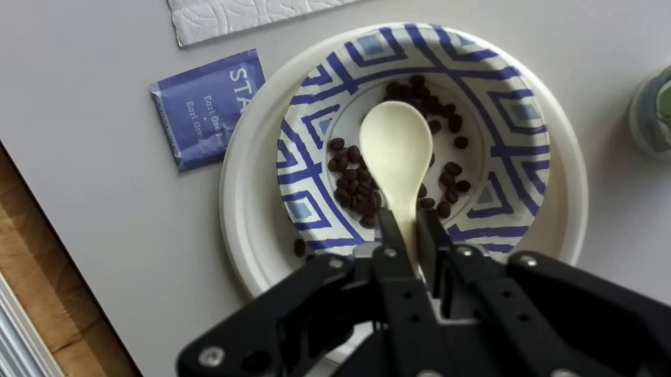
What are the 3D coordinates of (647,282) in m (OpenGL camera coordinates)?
(0.197, -0.058, -0.246)

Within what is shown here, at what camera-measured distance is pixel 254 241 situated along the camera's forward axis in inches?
10.02

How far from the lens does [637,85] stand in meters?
0.227

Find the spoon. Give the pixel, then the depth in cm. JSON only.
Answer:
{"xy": [396, 139], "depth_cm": 18.8}

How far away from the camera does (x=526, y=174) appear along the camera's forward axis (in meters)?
0.209

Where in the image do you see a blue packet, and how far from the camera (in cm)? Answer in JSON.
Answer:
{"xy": [209, 110], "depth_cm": 25.1}

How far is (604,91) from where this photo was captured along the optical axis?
0.751 ft

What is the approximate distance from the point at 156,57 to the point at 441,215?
0.698 ft

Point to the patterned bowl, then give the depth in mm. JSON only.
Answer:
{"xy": [519, 121], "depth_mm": 206}

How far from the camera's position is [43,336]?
32.6cm

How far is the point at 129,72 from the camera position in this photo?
257 millimetres

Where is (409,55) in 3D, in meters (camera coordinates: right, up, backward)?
(0.039, 0.075, -0.211)

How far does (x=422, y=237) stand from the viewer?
0.158m

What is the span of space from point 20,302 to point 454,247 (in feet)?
1.208

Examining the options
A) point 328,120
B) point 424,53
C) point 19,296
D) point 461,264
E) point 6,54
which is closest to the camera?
point 461,264

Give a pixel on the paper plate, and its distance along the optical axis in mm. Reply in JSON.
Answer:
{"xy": [568, 183], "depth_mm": 225}

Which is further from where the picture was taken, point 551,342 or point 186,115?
point 186,115

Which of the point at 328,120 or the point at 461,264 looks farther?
the point at 328,120

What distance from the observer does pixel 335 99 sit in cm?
22.8

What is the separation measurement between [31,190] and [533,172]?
0.338m

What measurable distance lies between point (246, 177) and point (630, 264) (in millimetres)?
251

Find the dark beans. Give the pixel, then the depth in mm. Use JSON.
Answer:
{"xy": [356, 188], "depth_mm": 248}
